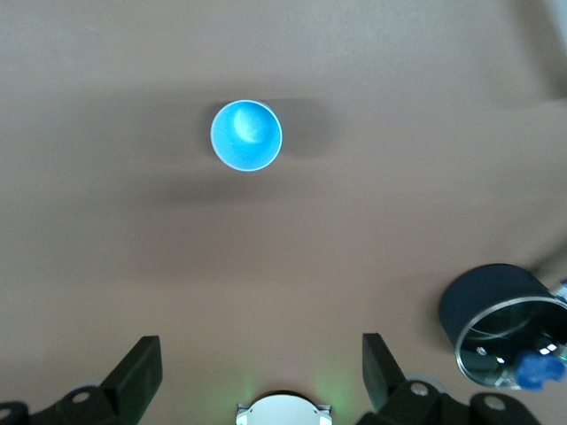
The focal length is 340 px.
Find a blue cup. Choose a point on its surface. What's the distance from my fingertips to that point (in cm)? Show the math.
Where the fingertips would meet: pixel (263, 338), depth ≈ 16.4 cm
Blue cup: pixel (247, 135), depth ≈ 45.1 cm
Forward = object depth - fingertip depth = 45.1 - 16.4 = 28.7 cm
Right of the fingertips ≈ -3.9 cm
Down from the fingertips ≈ -16.2 cm
Distance = √(forward² + right² + down²) = √(28.7² + (-3.9)² + (-16.2)²) = 33.2 cm
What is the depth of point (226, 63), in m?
0.420
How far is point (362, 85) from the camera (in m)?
0.424
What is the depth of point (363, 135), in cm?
45.0
